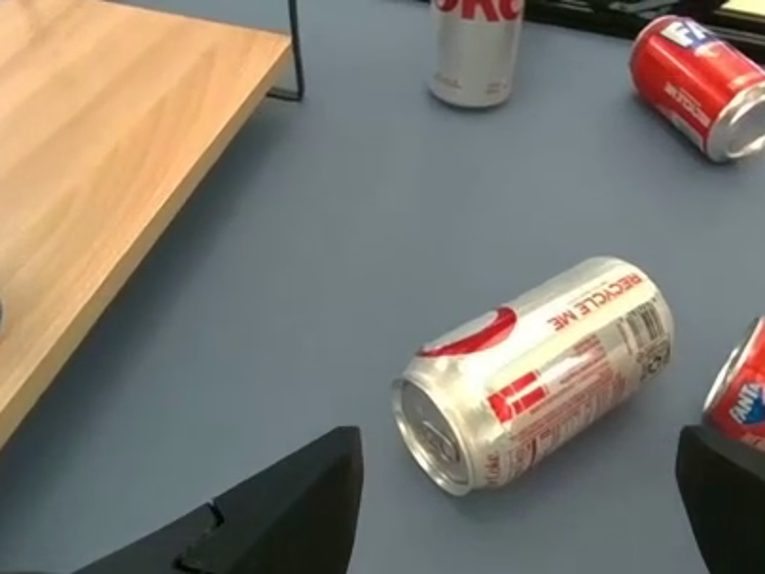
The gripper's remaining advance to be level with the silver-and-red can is 12.2 centimeters.
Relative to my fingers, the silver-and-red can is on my right.
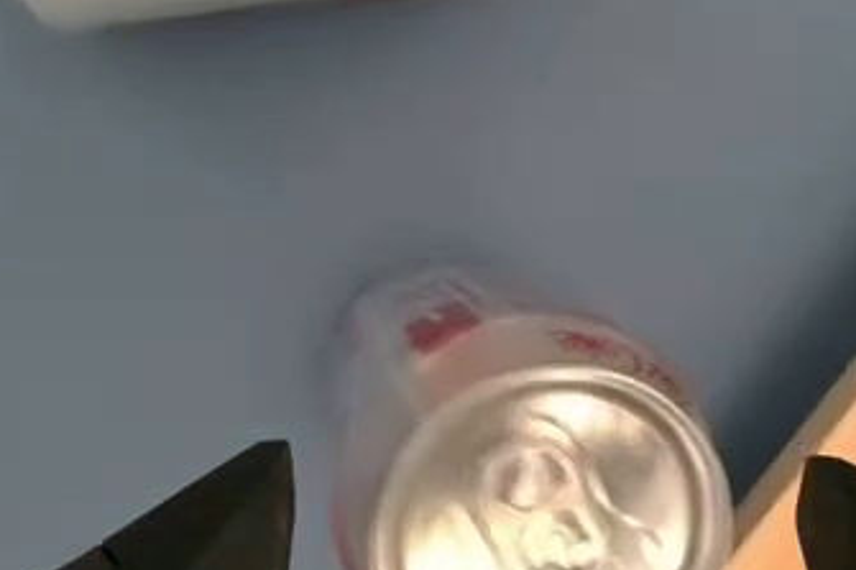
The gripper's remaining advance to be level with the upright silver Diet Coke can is 1.3 centimeters.
